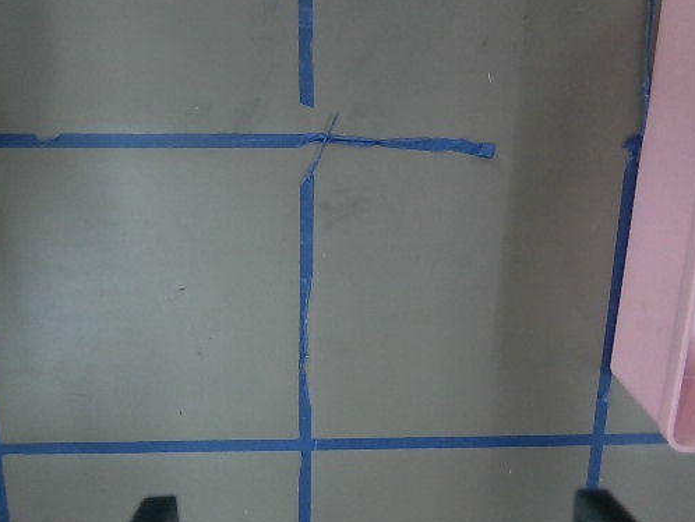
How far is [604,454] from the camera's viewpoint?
1.745 feet

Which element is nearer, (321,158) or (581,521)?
(581,521)

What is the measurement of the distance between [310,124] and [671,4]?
0.254m

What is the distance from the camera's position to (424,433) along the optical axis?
0.516 metres

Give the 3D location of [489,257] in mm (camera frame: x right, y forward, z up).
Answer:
(106, 489, 3)

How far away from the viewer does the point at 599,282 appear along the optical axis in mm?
499

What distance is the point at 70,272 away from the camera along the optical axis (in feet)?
1.536

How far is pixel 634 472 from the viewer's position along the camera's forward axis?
0.537 meters

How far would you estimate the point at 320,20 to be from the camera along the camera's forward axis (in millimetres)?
444

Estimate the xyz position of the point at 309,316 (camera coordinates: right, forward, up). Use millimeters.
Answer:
(-29, 488, -42)

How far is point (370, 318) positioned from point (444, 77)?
183mm

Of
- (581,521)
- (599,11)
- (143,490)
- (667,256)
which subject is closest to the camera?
(581,521)

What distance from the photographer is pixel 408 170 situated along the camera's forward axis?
470 mm

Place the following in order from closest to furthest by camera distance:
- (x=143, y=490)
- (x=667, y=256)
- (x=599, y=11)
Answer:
(x=667, y=256) < (x=599, y=11) < (x=143, y=490)

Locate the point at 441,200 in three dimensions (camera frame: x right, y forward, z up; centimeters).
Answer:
(6.8, 47.7, 4.4)

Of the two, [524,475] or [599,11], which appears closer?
[599,11]

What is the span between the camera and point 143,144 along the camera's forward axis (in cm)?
45.2

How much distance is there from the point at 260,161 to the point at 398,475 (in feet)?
0.894

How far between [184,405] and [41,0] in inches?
11.99

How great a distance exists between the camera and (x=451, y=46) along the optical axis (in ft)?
1.490

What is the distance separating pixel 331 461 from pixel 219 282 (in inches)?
6.70

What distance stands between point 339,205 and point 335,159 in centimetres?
3.3

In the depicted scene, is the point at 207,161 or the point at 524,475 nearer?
the point at 207,161
